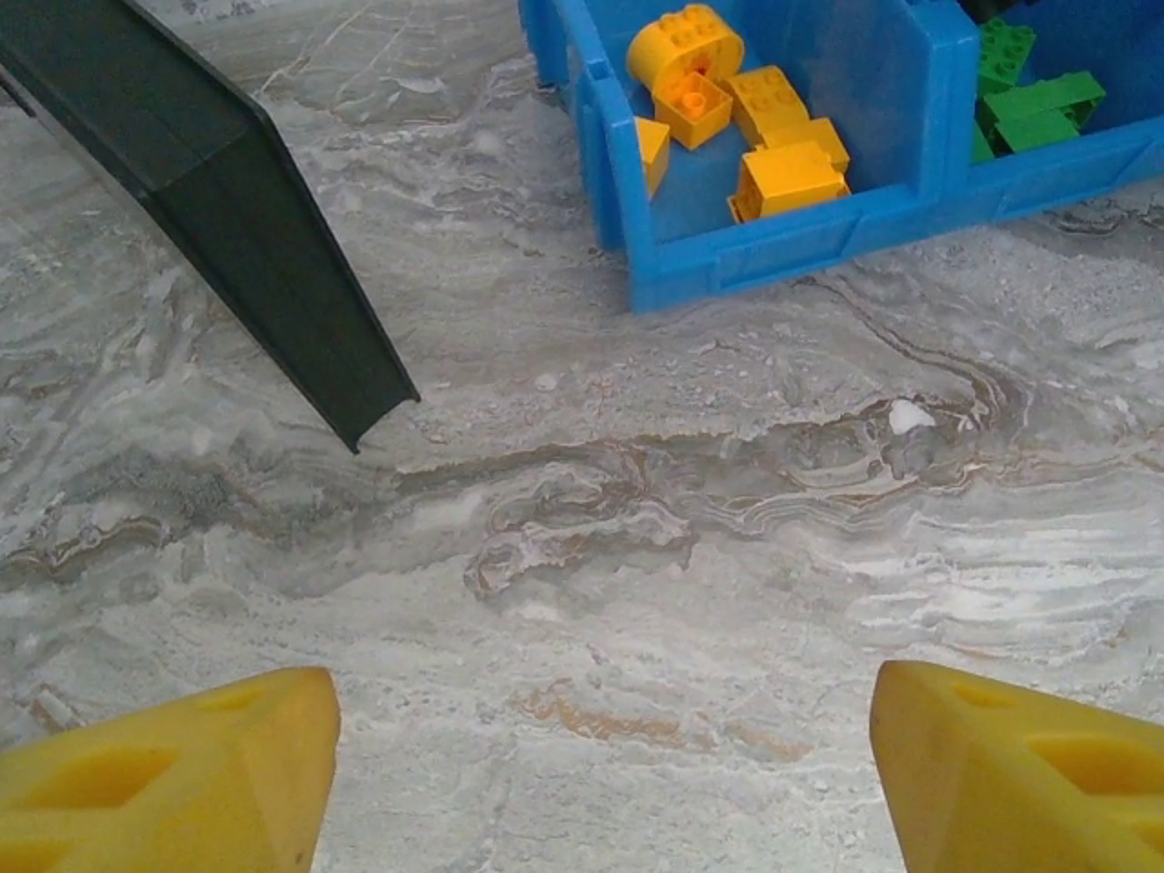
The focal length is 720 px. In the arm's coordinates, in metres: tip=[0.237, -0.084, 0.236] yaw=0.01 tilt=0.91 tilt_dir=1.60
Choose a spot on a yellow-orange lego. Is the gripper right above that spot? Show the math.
Yellow-orange lego: at (790, 177)
Going straight down, the gripper lands at: (619, 765)
Offset right in the picture ≈ 0.087 m
Offset up in the picture ≈ 0.253 m
Picture right, in the arm's axes = (cos(yaw), sin(yaw)) = (cos(0.01), sin(0.01)) = (1.000, 0.010)
Picture up, in the arm's axes = (-sin(yaw), cos(yaw)) = (-0.010, 1.000)
Move = offset right · picture right + offset up · picture up = 0.087 · (1.000, 0.010) + 0.253 · (-0.010, 1.000) = (0.084, 0.254) m
Goal = tip + move = (0.237, -0.084) + (0.084, 0.254) = (0.321, 0.170) m
Length of the move = √(0.084² + 0.254²) = 0.268 m
Lined up (within 0.02 m)? 0.268 ≥ 0.02, so no
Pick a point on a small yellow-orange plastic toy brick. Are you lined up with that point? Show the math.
Small yellow-orange plastic toy brick: at (766, 99)
Going straight down, the gripper lands at: (619, 765)
Offset right in the picture ≈ 0.090 m
Offset up in the picture ≈ 0.346 m
Picture right, in the arm's axes = (cos(yaw), sin(yaw)) = (cos(0.01), sin(0.01)) = (1.000, 0.010)
Picture up, in the arm's axes = (-sin(yaw), cos(yaw)) = (-0.010, 1.000)
Move = offset right · picture right + offset up · picture up = 0.090 · (1.000, 0.010) + 0.346 · (-0.010, 1.000) = (0.087, 0.347) m
Goal = tip + move = (0.237, -0.084) + (0.087, 0.347) = (0.324, 0.263) m
Length of the move = √(0.087² + 0.347²) = 0.358 m
Lined up (within 0.02 m)? 0.358 ≥ 0.02, so no
